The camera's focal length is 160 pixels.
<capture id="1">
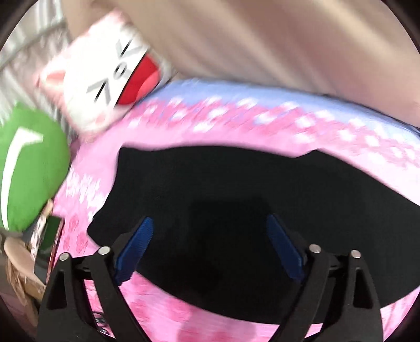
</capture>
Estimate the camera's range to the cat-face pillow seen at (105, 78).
31.1 centimeters
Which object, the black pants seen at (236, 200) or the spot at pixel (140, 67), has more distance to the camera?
The spot at pixel (140, 67)
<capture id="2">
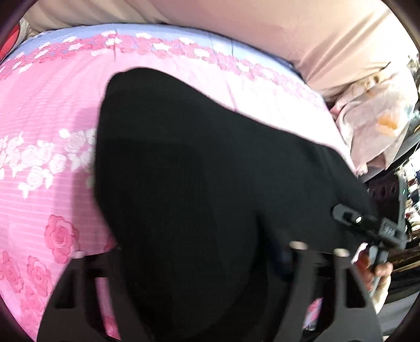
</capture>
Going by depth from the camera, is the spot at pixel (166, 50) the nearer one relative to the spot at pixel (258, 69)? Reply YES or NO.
YES
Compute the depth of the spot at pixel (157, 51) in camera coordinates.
22.6 centimeters
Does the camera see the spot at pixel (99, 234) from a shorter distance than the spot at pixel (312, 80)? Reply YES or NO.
YES
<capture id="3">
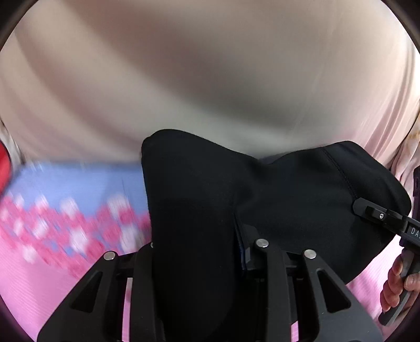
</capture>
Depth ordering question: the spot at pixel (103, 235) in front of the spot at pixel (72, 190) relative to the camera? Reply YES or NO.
YES
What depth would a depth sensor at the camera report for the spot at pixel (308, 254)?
6.1 centimeters
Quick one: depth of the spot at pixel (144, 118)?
18.8 centimeters
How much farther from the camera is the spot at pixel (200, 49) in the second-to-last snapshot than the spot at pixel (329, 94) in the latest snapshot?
13.5 centimeters
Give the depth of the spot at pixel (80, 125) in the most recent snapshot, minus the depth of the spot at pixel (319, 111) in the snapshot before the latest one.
-25.5 centimeters
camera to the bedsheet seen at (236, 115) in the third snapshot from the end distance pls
33.1 centimeters
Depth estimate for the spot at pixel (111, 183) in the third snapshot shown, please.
23.9 centimeters
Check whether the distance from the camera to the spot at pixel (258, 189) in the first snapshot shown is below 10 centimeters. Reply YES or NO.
NO
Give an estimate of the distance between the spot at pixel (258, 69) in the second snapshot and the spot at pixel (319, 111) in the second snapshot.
28.2 centimeters
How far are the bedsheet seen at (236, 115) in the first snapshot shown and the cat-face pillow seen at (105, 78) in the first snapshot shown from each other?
36.2 centimeters
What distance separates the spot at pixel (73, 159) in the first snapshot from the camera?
36.5 centimeters
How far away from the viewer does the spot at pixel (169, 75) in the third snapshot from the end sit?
45.0 centimeters
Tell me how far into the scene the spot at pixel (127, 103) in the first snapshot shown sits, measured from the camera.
40.2 centimeters
